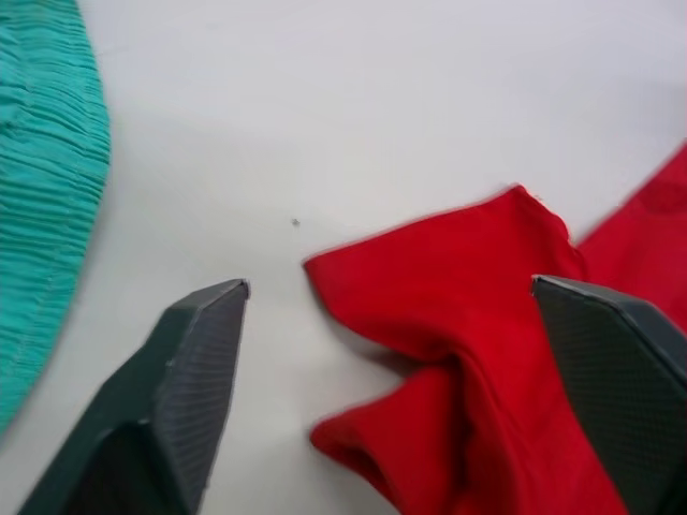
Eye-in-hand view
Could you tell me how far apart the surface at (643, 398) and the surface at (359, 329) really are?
about 10.3 centimeters
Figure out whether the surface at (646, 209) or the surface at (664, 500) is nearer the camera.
the surface at (664, 500)
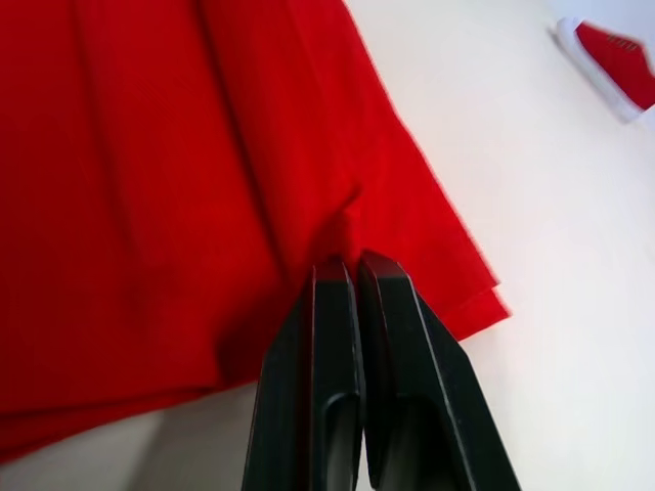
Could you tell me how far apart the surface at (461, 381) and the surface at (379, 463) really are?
about 1.9 centimeters
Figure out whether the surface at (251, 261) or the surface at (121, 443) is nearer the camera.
the surface at (121, 443)
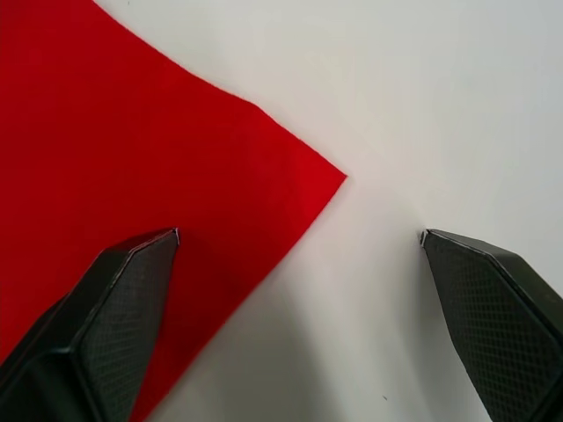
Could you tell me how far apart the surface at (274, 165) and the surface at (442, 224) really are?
about 5.3 centimeters
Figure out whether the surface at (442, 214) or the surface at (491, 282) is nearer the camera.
the surface at (491, 282)
